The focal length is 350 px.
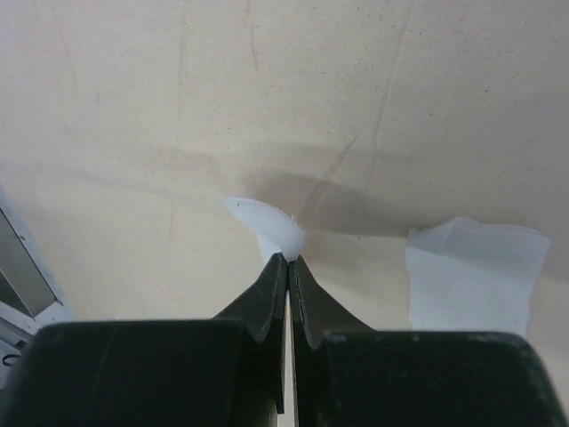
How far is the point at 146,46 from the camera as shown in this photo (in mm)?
155

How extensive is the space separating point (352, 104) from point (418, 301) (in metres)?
0.097

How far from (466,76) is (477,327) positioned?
4.36 inches

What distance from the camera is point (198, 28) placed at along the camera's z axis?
0.139m

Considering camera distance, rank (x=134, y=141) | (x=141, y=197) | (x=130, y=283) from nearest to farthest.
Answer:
(x=134, y=141)
(x=141, y=197)
(x=130, y=283)

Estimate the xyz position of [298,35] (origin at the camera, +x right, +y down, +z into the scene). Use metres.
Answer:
(0.002, -0.065, 0.123)

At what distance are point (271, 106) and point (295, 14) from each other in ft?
0.116

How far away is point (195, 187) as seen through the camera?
192mm

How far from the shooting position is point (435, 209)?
0.447ft

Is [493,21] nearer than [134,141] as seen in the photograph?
Yes

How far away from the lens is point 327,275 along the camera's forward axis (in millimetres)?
184

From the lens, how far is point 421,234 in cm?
14.5

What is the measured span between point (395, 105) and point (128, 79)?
130 mm

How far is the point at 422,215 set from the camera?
140 mm

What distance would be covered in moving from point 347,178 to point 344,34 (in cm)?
5.4

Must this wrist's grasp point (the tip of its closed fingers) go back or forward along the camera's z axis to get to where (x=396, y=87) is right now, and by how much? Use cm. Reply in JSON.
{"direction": "back", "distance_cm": 3.1}

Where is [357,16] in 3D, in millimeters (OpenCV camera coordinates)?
(21, -65, 112)

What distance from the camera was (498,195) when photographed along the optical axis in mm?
123

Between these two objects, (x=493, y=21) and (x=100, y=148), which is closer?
(x=493, y=21)

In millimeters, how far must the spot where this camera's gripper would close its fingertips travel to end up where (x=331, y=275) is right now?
42

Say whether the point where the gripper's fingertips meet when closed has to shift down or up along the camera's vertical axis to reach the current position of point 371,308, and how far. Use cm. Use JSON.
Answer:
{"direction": "down", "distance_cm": 2.9}

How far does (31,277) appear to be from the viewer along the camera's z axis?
39.0 cm

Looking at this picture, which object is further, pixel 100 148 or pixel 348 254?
pixel 100 148

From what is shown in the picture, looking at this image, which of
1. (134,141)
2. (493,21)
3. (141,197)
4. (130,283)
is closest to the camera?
(493,21)

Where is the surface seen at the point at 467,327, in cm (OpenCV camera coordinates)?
(8.1, 5.0, 16.0)

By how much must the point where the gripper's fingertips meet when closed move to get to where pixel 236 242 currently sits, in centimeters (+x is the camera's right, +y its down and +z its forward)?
(-3.1, -0.4, 5.3)

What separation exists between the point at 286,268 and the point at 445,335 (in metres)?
0.094
